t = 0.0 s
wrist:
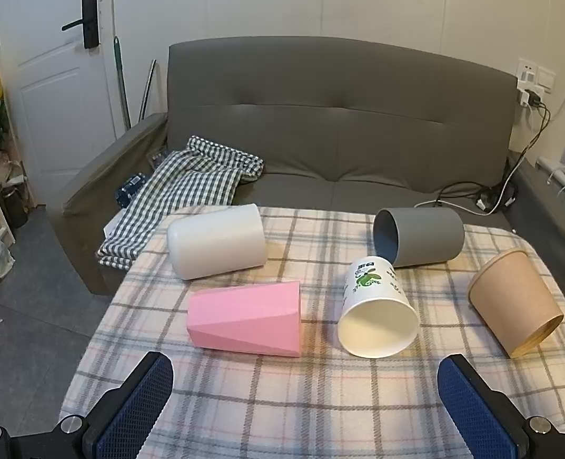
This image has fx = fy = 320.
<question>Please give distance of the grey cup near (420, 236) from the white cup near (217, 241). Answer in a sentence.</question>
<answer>The grey cup near (420, 236) and the white cup near (217, 241) sit about 22.3 centimetres from each other.</answer>
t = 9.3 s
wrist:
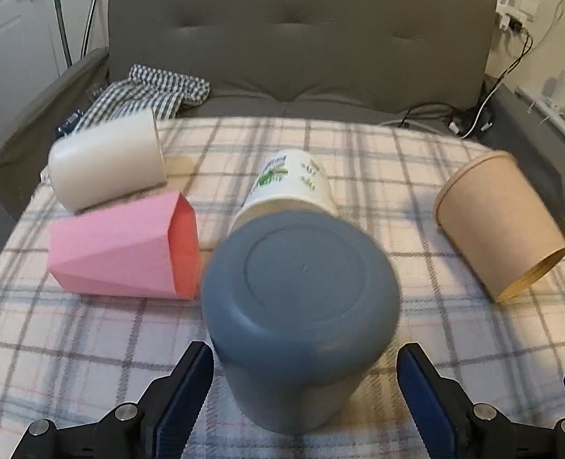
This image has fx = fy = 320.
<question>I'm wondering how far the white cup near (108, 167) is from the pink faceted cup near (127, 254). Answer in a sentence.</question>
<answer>The pink faceted cup near (127, 254) and the white cup near (108, 167) are 11.3 centimetres apart.</answer>
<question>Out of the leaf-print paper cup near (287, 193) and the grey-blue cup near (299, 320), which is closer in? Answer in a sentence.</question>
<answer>Comparing the leaf-print paper cup near (287, 193) with the grey-blue cup near (299, 320), the nearer to the camera is the grey-blue cup.</answer>
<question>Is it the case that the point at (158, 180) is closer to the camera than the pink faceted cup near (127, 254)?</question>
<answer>No</answer>
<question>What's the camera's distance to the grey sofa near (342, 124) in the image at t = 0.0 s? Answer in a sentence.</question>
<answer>The camera sees the grey sofa near (342, 124) in the image at t = 0.0 s at a depth of 94.5 centimetres.</answer>
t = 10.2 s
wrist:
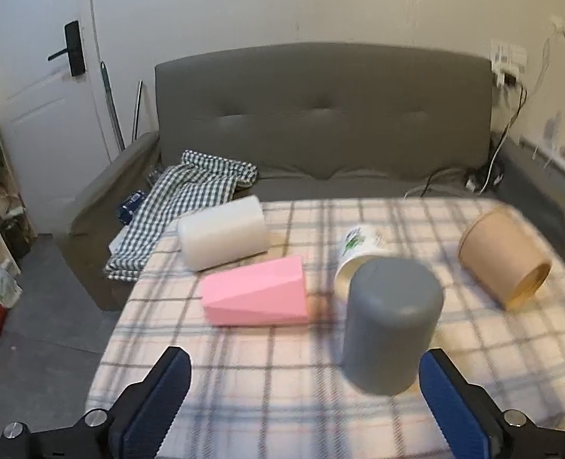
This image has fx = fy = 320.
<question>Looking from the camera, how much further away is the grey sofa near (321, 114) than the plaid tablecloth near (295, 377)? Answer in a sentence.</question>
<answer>How much farther the grey sofa near (321, 114) is than the plaid tablecloth near (295, 377) from the camera: 72.2 centimetres.</answer>
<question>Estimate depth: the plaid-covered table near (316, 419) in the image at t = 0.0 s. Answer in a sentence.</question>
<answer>From where the picture was taken, the plaid-covered table near (316, 419) in the image at t = 0.0 s is about 22.5 centimetres away.</answer>
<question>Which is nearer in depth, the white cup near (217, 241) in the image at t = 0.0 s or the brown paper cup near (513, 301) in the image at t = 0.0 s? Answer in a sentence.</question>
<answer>Comparing the white cup near (217, 241) in the image at t = 0.0 s with the brown paper cup near (513, 301) in the image at t = 0.0 s, the nearer to the camera is the brown paper cup.</answer>
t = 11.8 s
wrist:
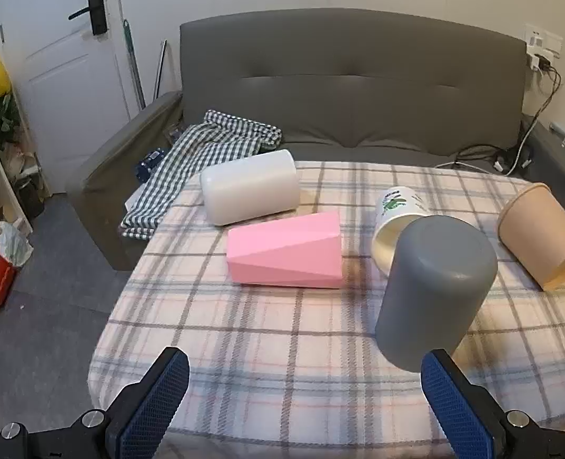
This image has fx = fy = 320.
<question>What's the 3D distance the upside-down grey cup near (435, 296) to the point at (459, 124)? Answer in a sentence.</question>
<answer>Measured in 3D, the distance from the upside-down grey cup near (435, 296) to the point at (459, 124) is 94.0 centimetres.</answer>
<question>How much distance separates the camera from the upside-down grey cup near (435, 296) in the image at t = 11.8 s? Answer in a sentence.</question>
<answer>The photo places the upside-down grey cup near (435, 296) in the image at t = 11.8 s at a depth of 16.7 centimetres.</answer>
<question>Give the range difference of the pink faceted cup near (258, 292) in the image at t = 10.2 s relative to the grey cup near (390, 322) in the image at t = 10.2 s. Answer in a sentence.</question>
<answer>Relative to the grey cup near (390, 322) in the image at t = 10.2 s, the pink faceted cup near (258, 292) in the image at t = 10.2 s is further back by 9.3 centimetres.</answer>
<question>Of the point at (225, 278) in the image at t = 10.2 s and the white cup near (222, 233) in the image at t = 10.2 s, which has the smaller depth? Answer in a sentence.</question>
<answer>For the point at (225, 278) in the image at t = 10.2 s versus the white cup near (222, 233) in the image at t = 10.2 s, closer to the camera is the point at (225, 278) in the image at t = 10.2 s.</answer>
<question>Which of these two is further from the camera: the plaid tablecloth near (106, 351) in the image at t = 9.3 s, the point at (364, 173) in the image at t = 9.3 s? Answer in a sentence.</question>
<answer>Of the pair the plaid tablecloth near (106, 351) in the image at t = 9.3 s and the point at (364, 173) in the image at t = 9.3 s, the one farther out is the point at (364, 173) in the image at t = 9.3 s.</answer>
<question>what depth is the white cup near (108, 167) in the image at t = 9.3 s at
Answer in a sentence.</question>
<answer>Along the camera's viewing axis, the white cup near (108, 167) in the image at t = 9.3 s is 23.8 centimetres out.</answer>
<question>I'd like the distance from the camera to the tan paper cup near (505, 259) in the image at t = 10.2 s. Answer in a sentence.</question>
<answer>The camera's distance to the tan paper cup near (505, 259) in the image at t = 10.2 s comes out to 27.2 centimetres.</answer>
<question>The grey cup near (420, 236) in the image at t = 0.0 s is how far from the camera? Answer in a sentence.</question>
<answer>The camera is separated from the grey cup near (420, 236) in the image at t = 0.0 s by 34.1 centimetres.</answer>
